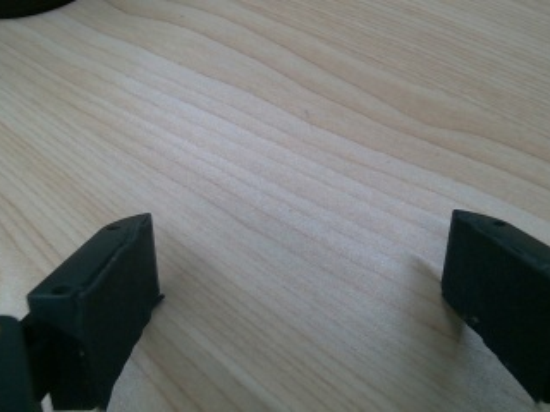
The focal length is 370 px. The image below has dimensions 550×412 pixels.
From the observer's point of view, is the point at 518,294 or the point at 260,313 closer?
the point at 518,294

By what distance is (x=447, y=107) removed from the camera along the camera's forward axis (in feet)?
0.447

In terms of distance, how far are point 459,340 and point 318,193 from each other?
0.056m

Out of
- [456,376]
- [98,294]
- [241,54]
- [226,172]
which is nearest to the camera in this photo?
[98,294]

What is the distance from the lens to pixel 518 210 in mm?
117

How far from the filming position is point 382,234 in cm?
11.2

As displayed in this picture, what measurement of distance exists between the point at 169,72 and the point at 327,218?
3.30 inches

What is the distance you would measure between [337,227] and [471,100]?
2.94 inches

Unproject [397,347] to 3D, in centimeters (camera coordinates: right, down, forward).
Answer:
(3.2, 3.7, 9.7)

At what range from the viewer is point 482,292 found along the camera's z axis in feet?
0.253

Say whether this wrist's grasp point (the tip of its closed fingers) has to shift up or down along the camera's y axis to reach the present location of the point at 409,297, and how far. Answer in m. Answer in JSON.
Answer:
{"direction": "down", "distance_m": 0.019}

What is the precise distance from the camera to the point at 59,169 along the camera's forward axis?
0.122 m

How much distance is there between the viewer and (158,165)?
0.123 meters

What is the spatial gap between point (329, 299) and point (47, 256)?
0.269 feet

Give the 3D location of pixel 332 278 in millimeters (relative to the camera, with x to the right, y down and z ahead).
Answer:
(16, 20, 105)

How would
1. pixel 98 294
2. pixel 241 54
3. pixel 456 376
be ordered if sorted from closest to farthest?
pixel 98 294
pixel 456 376
pixel 241 54

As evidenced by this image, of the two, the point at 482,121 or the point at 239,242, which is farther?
the point at 482,121

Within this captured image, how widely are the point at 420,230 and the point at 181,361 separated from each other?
0.077 meters

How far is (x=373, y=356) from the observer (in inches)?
3.77

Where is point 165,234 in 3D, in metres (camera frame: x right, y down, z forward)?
(-0.033, 0.008, 0.111)

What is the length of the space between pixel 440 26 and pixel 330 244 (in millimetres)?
114

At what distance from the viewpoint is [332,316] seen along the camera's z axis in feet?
0.329

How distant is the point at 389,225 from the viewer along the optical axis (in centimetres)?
11.3

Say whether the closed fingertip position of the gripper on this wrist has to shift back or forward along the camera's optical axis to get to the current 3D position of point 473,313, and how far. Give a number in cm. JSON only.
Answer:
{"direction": "back", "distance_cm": 3.3}

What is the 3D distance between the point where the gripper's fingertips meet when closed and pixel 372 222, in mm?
22

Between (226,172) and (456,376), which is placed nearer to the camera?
(456,376)

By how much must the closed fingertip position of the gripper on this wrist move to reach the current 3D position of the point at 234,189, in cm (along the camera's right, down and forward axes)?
(-2.0, -1.2, 0.6)
